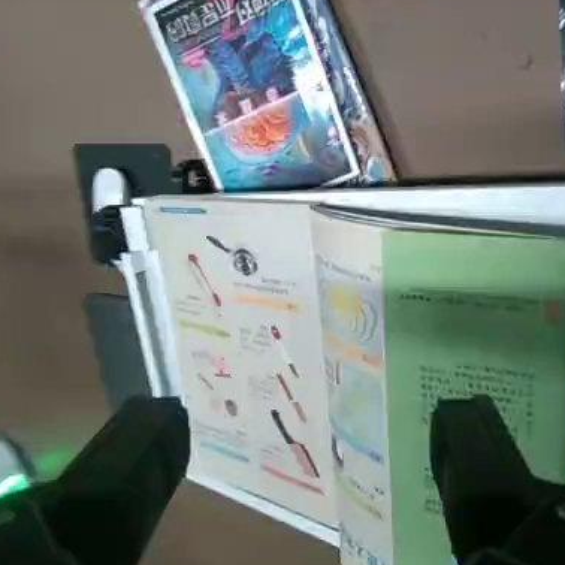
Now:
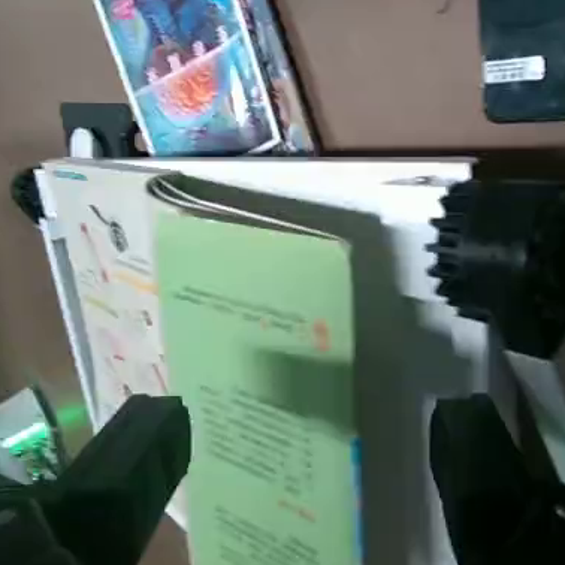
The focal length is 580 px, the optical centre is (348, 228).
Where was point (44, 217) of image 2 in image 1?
[127, 252]
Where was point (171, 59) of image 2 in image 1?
[242, 103]
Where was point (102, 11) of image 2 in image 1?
[170, 60]
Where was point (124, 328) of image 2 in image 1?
[238, 346]
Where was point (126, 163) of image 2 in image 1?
[249, 197]
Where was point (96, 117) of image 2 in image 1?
[125, 157]
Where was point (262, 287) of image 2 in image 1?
[497, 281]
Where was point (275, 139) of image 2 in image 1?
[353, 172]
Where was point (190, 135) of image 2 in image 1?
[261, 171]
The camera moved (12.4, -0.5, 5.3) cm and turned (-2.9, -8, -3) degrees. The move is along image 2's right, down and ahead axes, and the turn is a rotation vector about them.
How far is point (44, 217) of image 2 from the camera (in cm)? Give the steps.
Same point in image 1: (127, 252)
Lens distortion: small
Without the rotation = (127, 252) rotated by (2.9, 8, 3) degrees = (215, 213)
Shift in x = 215 − 44 = 171 px
Pixels from centre = 215 − 348 = -133 px
Depth = (focal length × move right − pixels from centre × move ahead) ÷ shift = (580 × 12.4 − (-133) × 5.3) ÷ 171 = (7192 − (-704.9)) ÷ 171 = 7896.9 ÷ 171 = 46.2 cm
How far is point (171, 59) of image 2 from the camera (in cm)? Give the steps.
Same point in image 1: (242, 103)
Lens distortion: small
Without the rotation = (242, 103) rotated by (2.9, 8, 3) degrees = (331, 71)
Shift in x = 331 − 171 = 160 px
Pixels from centre = 331 − 348 = -17 px
Depth = (focal length × move right − pixels from centre × move ahead) ÷ shift = (580 × 12.4 − (-17) × 5.3) ÷ 160 = (7192 − (-90.1)) ÷ 160 = 7282.1 ÷ 160 = 45.5 cm
